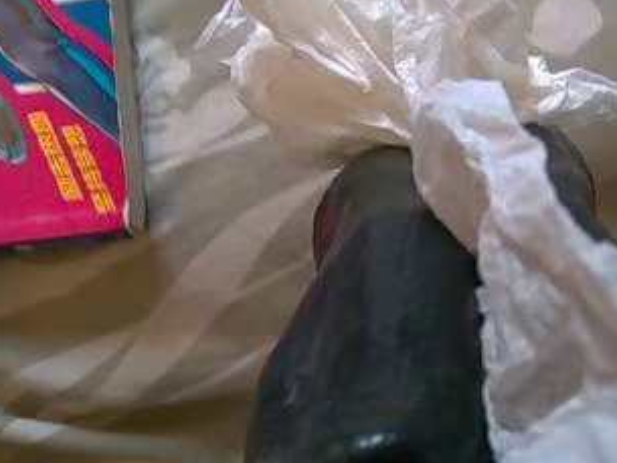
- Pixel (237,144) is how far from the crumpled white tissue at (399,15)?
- About 16.6 cm
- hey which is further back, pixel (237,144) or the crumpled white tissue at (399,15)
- Pixel (237,144)
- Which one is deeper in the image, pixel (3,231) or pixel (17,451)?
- Pixel (17,451)
